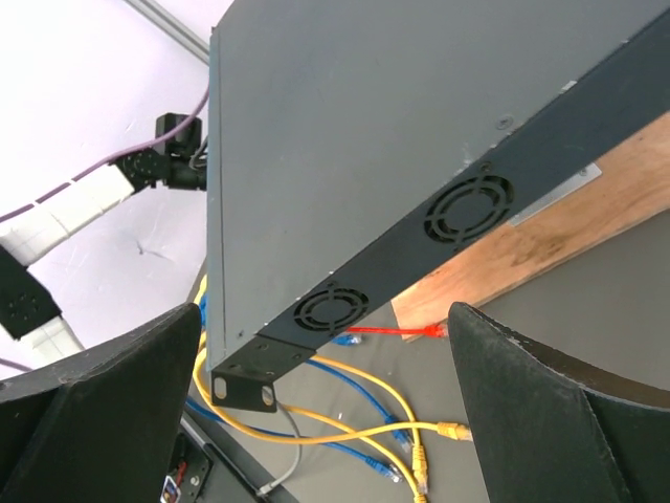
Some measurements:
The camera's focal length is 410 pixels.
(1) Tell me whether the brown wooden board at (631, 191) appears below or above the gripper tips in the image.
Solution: above
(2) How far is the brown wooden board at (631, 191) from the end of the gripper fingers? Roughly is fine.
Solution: 38 centimeters
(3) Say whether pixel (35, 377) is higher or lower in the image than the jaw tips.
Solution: lower
